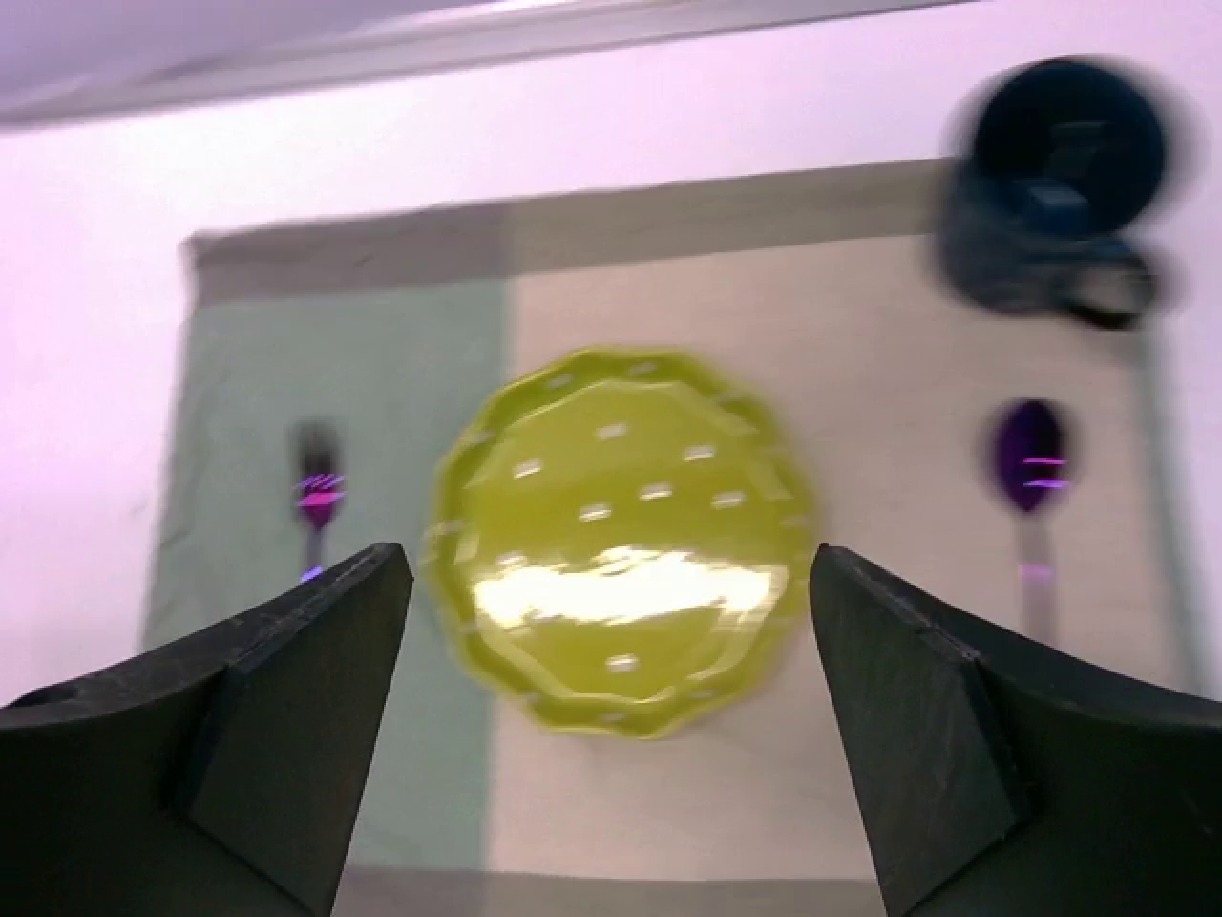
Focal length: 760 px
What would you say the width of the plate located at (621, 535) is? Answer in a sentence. I'd estimate 188 mm.
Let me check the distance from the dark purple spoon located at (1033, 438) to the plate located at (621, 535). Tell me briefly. Straight line: 203 mm.
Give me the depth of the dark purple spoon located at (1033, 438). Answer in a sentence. That's 355 mm.
